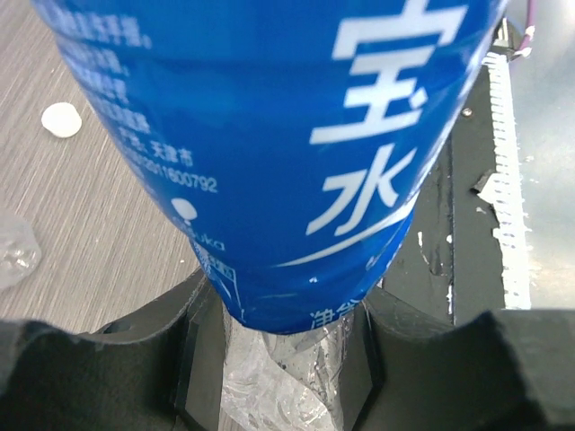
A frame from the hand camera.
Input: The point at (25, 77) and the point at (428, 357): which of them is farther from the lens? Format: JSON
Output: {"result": "point at (25, 77)"}
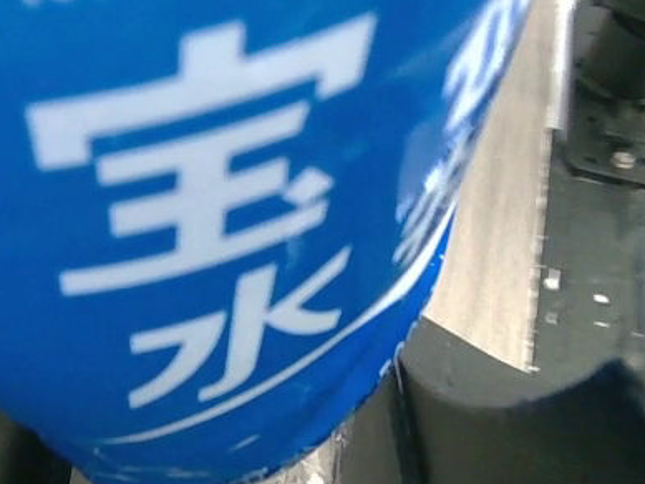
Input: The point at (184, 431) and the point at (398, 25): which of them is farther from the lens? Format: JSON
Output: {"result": "point at (184, 431)"}
